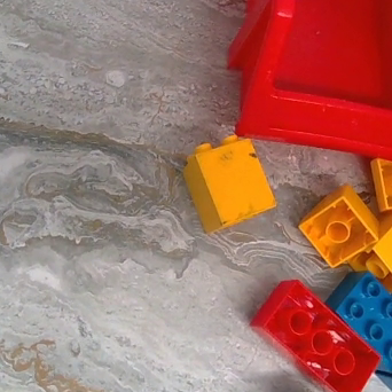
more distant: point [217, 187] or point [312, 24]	point [312, 24]
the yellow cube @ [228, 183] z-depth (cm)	22.6
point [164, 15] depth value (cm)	27.4
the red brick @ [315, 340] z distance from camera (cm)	23.7
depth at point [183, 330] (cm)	23.5
